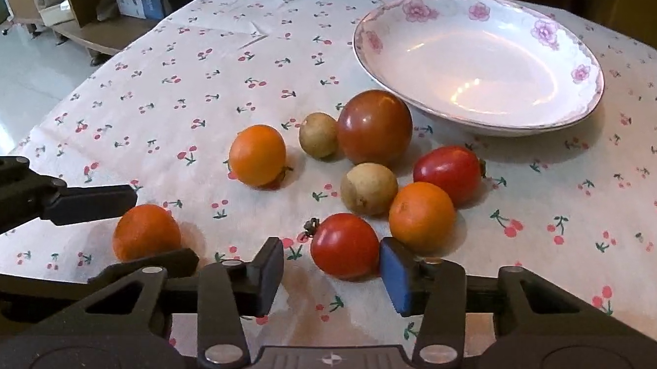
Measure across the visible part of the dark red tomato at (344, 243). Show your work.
Actual span ≈ 2.9 cm
Edge pixels: (344, 213), (344, 279)
Apparent span = 279 - 213 = 66 px
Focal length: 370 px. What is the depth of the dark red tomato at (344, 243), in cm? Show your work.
Depth = focal length * actual span / apparent span = 370 * 2.9 / 66 = 16.3 cm
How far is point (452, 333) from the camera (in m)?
0.06
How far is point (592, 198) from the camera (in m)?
0.17
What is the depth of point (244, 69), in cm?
28.8
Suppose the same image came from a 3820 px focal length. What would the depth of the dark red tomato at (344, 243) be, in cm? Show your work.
Depth = focal length * actual span / apparent span = 3820 * 2.9 / 66 = 167.8 cm
